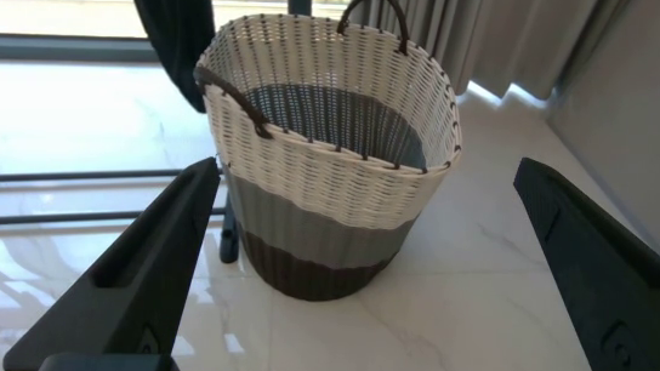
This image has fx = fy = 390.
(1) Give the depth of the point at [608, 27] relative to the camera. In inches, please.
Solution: 47.4 in
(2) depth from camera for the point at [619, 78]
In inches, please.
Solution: 45.4 in
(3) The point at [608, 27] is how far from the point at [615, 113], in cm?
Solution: 28.6 cm
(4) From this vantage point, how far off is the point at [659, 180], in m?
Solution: 1.016 m
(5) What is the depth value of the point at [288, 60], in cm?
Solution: 84.5 cm
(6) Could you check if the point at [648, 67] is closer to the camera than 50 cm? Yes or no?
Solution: no
